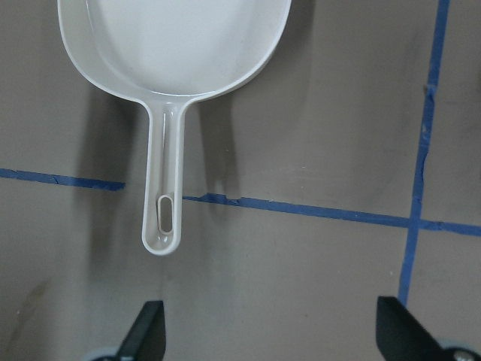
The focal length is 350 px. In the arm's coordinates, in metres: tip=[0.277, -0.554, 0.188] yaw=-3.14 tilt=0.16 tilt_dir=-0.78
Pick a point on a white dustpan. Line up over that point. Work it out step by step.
White dustpan: pixel (166, 56)
Spot straight below the gripper: (277, 237)
Error right in the picture ~ -0.108 m
Error up in the picture ~ 0.187 m
Picture right, in the arm's axes = (cos(yaw), sin(yaw)) = (cos(-3.14), sin(-3.14)) = (-1.000, -0.002)
Picture up, in the arm's axes = (-sin(yaw), cos(yaw)) = (0.002, -1.000)
Move = error right * picture right + error up * picture up = -0.108 * (-1.000, -0.002) + 0.187 * (0.002, -1.000) = (0.108, -0.187) m
Target = tip + move = (0.277, -0.554) + (0.108, -0.187) = (0.385, -0.741) m
Length of the move = sqrt(0.108**2 + (-0.187)**2) = 0.216 m
Lined up before the move (within 0.02 m)? 0.216 >= 0.02, so no
